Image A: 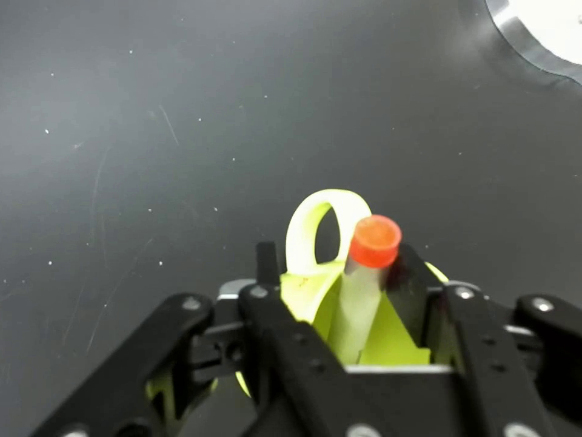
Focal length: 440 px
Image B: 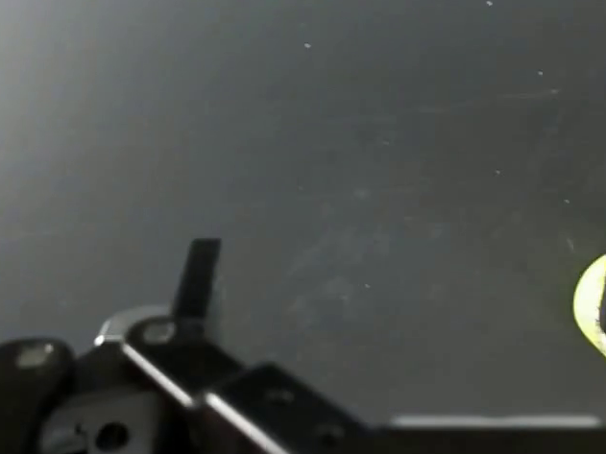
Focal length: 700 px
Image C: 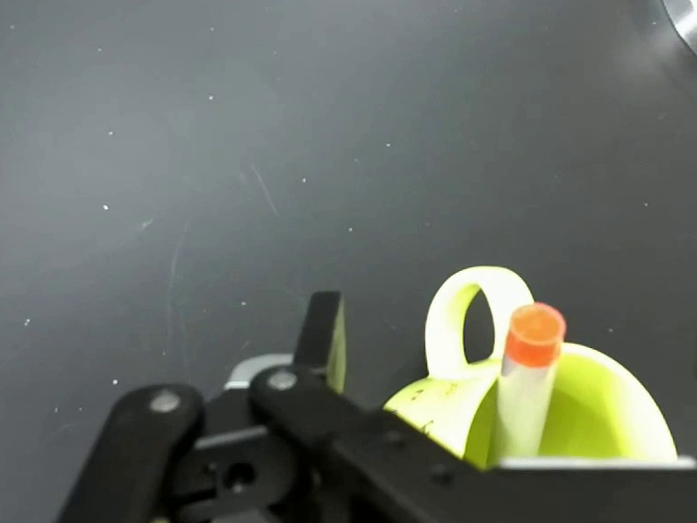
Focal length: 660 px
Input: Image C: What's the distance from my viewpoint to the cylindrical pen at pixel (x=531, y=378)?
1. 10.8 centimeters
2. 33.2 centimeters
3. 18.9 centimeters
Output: 3
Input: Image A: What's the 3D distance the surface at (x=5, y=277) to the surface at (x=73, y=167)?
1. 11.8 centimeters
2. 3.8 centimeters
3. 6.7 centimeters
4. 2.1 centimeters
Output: 3
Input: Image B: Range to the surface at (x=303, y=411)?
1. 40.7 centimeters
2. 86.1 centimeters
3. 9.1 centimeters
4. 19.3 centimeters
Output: 3
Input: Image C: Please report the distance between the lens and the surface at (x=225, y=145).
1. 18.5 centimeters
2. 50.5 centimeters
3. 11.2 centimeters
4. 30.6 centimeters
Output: 4
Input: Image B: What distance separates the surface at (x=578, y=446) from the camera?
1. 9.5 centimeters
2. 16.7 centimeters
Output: 1
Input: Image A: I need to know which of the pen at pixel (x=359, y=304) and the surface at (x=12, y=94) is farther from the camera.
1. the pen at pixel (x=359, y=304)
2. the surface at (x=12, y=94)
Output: 2
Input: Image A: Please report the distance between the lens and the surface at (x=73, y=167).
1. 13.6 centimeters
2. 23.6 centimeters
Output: 2
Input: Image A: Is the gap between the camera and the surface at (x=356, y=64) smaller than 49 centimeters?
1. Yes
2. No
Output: 1
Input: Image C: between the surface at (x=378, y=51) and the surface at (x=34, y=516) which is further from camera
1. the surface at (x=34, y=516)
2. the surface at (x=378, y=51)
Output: 2
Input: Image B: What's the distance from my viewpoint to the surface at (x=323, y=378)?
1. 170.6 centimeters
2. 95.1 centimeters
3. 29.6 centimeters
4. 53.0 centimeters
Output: 4
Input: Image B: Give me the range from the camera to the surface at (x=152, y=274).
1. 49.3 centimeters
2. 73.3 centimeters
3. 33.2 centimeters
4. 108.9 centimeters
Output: 1
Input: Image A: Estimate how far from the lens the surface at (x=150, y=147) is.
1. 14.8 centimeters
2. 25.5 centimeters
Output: 2
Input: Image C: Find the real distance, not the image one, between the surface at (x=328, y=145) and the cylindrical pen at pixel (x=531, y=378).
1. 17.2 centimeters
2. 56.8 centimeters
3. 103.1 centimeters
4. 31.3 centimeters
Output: 1
